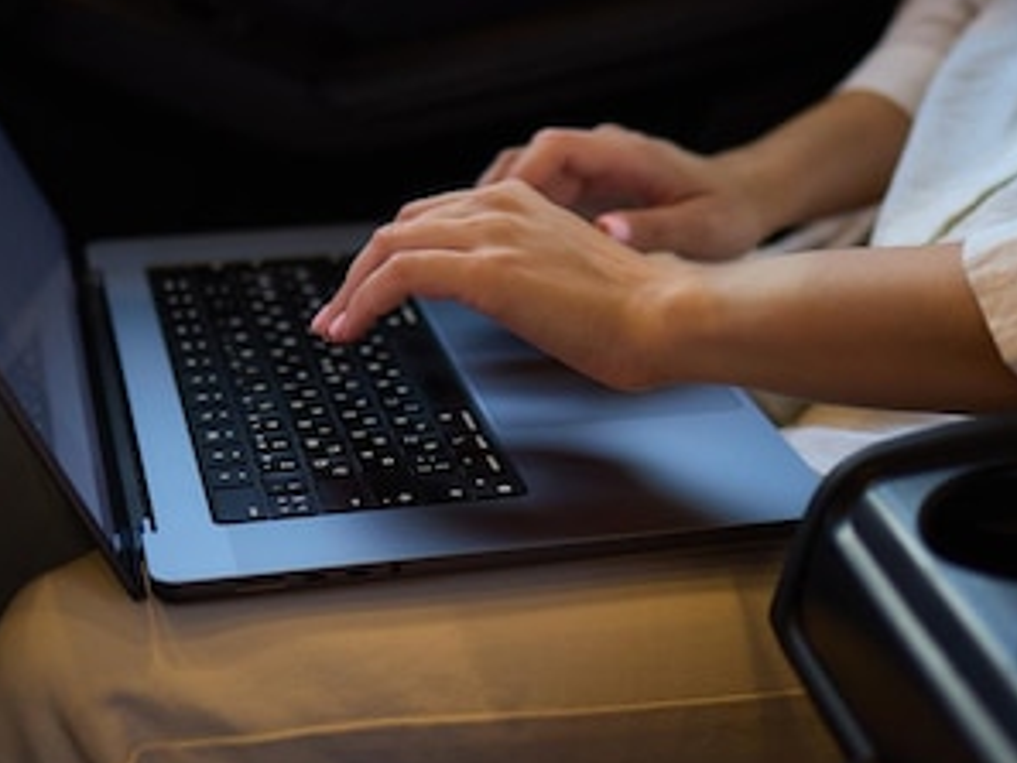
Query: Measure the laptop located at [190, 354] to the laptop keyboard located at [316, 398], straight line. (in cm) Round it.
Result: My estimate is 6 centimeters.
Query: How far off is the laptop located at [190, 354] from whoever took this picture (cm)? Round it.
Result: 130 centimeters.
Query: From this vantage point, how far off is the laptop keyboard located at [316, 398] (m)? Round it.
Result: 1.26 meters from the camera.
